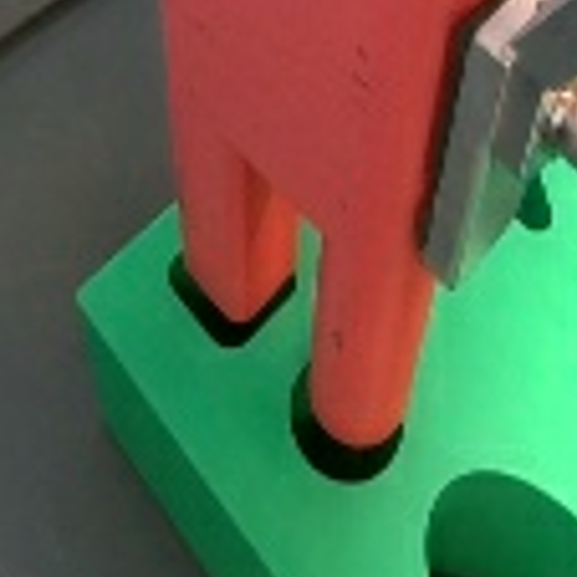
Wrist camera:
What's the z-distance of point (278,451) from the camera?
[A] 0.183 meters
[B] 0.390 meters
A
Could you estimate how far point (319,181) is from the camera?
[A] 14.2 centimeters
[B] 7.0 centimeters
A
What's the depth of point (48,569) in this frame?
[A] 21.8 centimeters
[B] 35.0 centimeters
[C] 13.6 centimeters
A
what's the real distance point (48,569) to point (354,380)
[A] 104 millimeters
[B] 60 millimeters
A
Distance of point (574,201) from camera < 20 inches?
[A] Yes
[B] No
A
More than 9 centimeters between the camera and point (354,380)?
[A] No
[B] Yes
B
